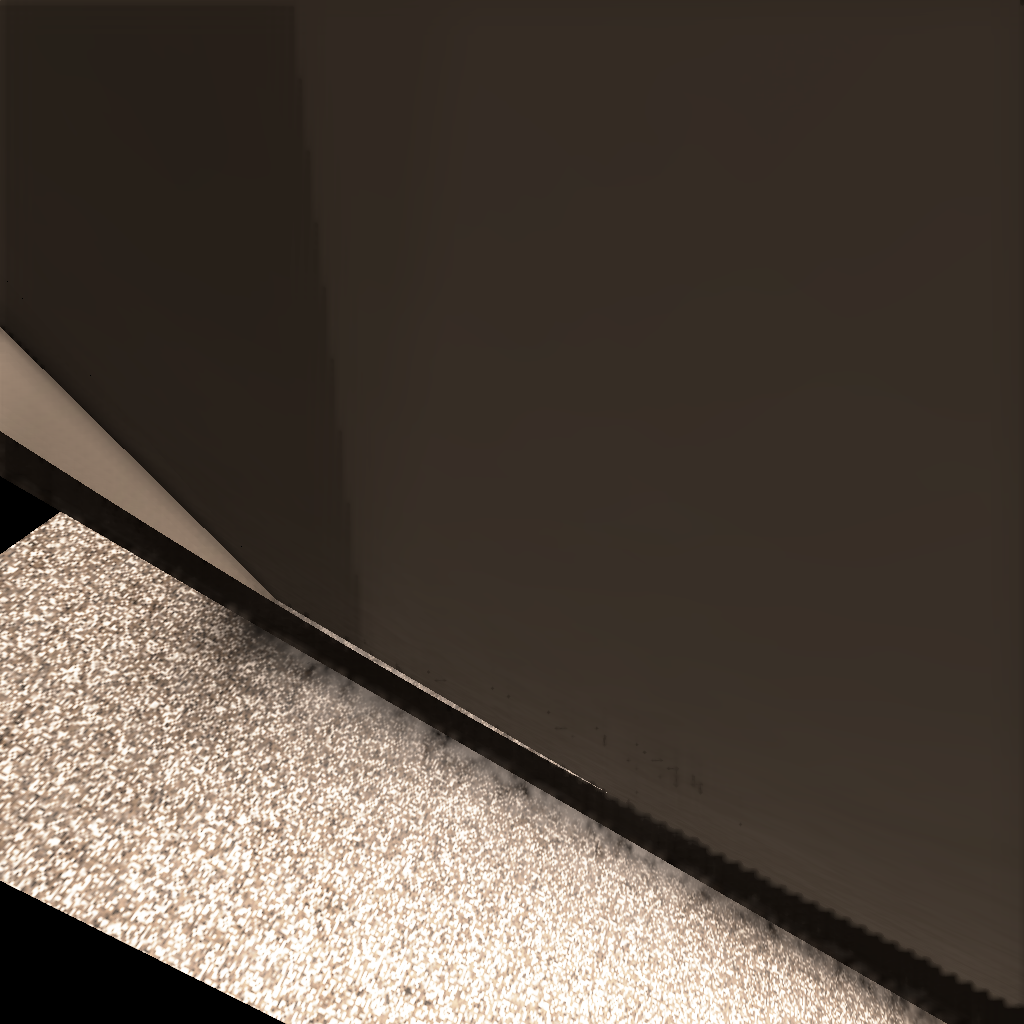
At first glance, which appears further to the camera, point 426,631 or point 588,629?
point 426,631

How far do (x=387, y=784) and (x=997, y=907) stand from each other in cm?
81.0

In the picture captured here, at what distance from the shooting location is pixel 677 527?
91mm

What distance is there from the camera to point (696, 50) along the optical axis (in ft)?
0.123

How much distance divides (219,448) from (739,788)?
396 mm

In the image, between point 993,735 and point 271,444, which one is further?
point 271,444

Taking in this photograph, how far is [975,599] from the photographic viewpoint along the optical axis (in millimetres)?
70

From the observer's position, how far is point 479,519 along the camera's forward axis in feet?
0.432

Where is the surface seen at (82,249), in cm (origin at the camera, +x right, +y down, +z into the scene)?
(-12.8, -7.8, 11.2)

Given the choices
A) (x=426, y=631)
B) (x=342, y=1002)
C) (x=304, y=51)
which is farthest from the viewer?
(x=342, y=1002)

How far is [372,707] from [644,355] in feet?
2.970

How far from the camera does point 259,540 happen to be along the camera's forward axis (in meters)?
0.354

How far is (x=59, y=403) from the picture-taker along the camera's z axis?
249mm

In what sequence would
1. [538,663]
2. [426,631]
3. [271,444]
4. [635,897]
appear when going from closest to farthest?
1. [271,444]
2. [538,663]
3. [426,631]
4. [635,897]

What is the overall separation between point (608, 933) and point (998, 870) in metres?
0.914

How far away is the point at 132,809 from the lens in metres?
0.624

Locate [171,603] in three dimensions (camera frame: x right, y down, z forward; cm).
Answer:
(-68.0, 18.3, 75.3)

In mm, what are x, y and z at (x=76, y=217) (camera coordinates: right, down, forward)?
(-117, -79, 102)

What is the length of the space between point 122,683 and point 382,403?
3.108ft

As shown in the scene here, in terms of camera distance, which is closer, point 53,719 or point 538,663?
point 538,663

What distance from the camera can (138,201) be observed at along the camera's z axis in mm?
87

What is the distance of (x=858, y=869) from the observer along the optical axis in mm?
299

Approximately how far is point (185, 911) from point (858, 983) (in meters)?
1.434
